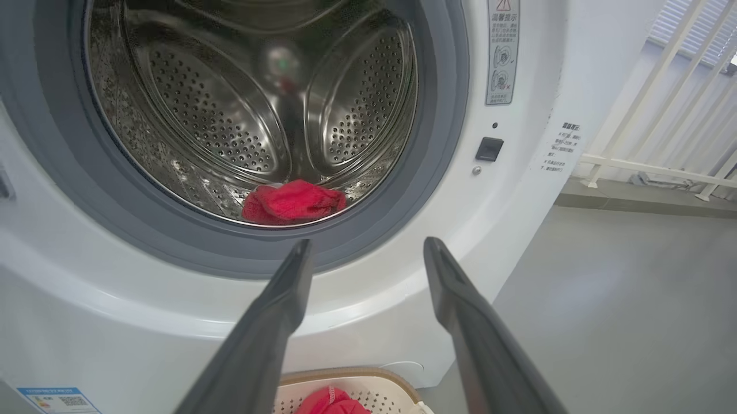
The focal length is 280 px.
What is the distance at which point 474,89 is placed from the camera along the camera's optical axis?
0.225 metres

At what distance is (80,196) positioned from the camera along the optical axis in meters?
0.202

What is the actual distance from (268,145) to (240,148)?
0.055m

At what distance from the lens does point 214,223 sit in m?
0.310

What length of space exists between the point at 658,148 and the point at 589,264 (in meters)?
1.092

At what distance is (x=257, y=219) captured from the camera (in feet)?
1.143

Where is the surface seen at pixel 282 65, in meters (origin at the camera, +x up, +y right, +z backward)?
(0.235, -0.150, -0.486)

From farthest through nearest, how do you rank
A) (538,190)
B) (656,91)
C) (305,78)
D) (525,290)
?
(656,91) > (525,290) > (305,78) > (538,190)

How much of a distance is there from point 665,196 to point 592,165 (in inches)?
19.30

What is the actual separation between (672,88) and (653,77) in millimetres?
176

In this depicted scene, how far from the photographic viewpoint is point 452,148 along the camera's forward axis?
0.247 metres

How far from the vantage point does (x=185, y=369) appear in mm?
313

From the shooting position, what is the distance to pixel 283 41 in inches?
18.05

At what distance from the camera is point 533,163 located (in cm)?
25.3

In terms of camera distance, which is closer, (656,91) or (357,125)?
(357,125)

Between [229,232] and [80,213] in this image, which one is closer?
[80,213]

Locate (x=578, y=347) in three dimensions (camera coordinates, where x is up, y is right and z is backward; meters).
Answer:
(-0.345, 0.489, -0.629)
